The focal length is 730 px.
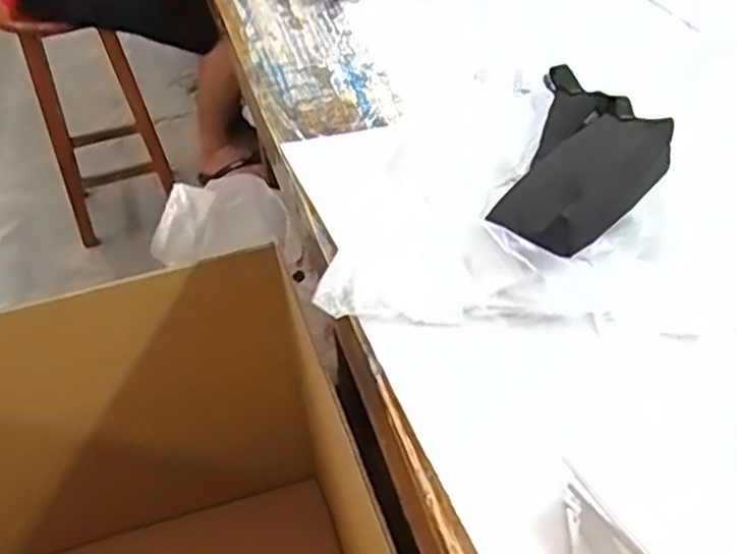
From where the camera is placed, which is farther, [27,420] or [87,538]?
[87,538]

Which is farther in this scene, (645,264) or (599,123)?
(599,123)

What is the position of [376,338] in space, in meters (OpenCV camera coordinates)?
(0.007, 0.052, 0.625)

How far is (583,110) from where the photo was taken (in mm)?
763

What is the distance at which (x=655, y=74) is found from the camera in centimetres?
97.9

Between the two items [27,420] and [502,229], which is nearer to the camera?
[502,229]

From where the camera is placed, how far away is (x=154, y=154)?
211.2 centimetres

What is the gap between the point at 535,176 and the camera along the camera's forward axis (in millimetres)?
658

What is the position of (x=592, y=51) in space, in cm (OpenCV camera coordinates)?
(31.8, -32.0, 104.1)

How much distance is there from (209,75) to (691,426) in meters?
1.580

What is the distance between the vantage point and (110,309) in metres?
0.953

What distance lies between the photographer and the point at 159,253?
128.4 cm

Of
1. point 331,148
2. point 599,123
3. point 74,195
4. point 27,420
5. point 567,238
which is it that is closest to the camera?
point 567,238

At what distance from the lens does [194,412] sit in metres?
1.142

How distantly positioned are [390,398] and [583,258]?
20.7 centimetres

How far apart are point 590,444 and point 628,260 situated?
174mm

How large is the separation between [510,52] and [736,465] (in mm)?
695

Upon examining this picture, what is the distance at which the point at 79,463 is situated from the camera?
114.2cm

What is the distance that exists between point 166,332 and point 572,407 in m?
0.631

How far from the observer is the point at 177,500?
4.174 ft

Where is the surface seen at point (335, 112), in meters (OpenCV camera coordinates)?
(-0.043, -0.213, 0.953)

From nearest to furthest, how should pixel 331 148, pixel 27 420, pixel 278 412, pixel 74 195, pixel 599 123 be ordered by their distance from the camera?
pixel 599 123, pixel 331 148, pixel 27 420, pixel 278 412, pixel 74 195

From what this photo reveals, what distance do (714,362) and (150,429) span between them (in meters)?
0.849
